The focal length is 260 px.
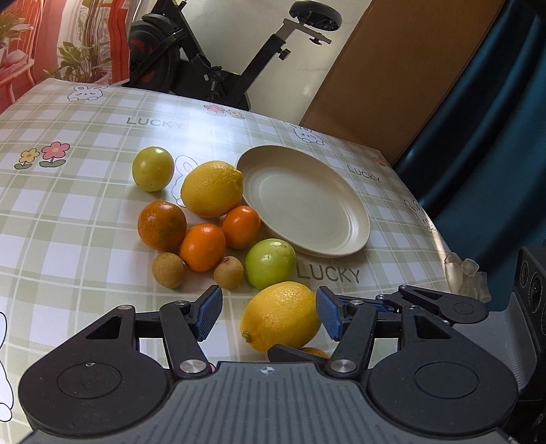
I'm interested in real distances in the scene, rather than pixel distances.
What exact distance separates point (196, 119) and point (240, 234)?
0.264 meters

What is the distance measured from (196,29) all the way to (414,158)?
124.3 cm

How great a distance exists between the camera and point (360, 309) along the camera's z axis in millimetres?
94

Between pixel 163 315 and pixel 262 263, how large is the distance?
128 mm

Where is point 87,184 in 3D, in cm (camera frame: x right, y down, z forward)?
(-19.3, -5.0, 22.2)

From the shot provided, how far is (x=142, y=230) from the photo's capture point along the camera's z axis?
192 millimetres

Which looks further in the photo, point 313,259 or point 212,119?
point 212,119

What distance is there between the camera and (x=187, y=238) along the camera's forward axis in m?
0.203

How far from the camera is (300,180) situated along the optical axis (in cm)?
37.4

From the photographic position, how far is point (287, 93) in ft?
3.904

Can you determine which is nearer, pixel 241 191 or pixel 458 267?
pixel 241 191

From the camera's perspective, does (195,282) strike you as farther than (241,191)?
No

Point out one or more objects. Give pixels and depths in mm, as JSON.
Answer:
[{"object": "cream plate", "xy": [355, 219], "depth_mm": 347}, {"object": "cardboard panel", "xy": [392, 75], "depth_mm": 530}, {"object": "exercise bike", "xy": [218, 68], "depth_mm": 795}, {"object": "yellow-green fruit", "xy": [153, 168], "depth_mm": 226}, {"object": "green fruit", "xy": [270, 263], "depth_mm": 210}]

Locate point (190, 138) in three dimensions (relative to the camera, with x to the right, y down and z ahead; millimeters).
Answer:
(-111, -134, 343)

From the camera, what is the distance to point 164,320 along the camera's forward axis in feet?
0.279

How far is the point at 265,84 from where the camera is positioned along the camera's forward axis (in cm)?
117.7

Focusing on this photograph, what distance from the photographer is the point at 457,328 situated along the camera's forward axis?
12.6 centimetres

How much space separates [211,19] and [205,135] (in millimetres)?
1155
